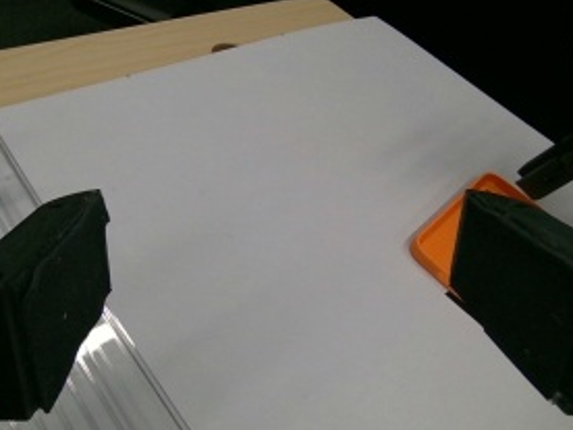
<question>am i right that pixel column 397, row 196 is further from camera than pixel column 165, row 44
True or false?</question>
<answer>False.</answer>
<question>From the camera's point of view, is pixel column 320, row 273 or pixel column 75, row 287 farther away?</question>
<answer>Pixel column 320, row 273.</answer>
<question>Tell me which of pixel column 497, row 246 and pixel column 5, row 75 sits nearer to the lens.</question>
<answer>Pixel column 497, row 246.</answer>
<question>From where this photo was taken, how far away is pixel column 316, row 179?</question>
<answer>Roughly 15.2 inches.</answer>
